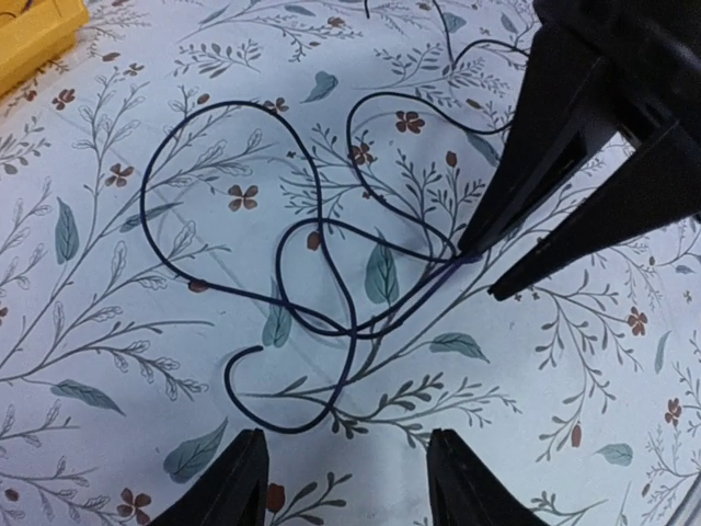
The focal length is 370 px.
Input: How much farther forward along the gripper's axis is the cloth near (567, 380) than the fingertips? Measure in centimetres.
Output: Roughly 4.5cm
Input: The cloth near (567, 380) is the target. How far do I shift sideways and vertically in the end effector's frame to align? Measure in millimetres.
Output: Right 101mm, down 26mm
